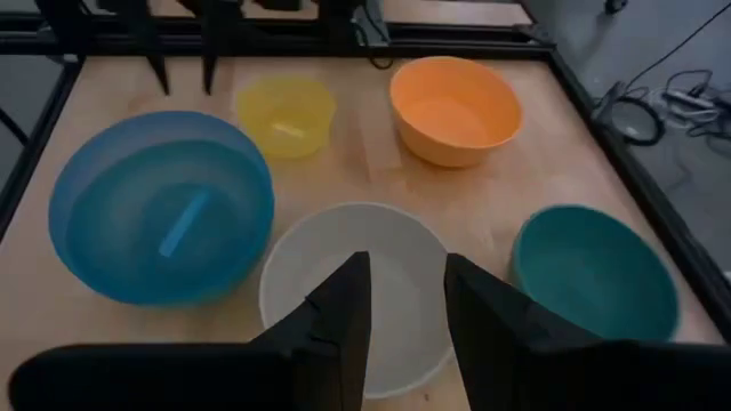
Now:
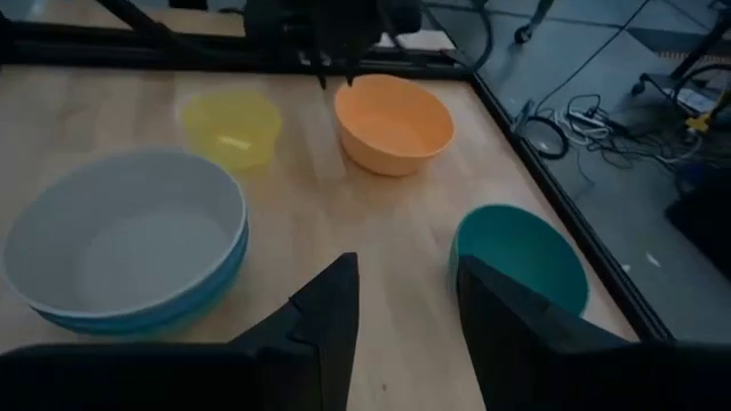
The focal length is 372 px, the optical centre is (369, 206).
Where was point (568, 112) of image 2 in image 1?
[666, 91]
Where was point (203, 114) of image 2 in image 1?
[259, 101]
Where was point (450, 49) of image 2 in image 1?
[525, 24]
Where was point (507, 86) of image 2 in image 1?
[592, 63]
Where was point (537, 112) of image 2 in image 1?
[627, 92]
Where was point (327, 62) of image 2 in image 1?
[386, 42]
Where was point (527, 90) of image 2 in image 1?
[615, 68]
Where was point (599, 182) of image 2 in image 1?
[699, 173]
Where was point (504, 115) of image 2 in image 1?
[585, 100]
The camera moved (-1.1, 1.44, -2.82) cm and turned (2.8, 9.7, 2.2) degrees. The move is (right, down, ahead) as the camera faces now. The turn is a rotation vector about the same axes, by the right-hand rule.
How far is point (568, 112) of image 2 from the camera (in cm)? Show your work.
Match in image 1: (666, 91)
Lens distortion: small
Without the rotation = (666, 91) rotated by (-2.8, -9.7, -2.2) degrees = (568, 113)
Parallax in y = 113 - 112 = 1 px, too small to triangulate
Depth by eye ~ 228.4 cm
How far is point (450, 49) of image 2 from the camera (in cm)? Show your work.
Match in image 1: (525, 24)
Lens distortion: small
Without the rotation = (525, 24) rotated by (-2.8, -9.7, -2.2) degrees = (447, 50)
Parallax in x = 447 - 450 = -3 px, too small to triangulate
Depth by eye ~ 76.6 cm
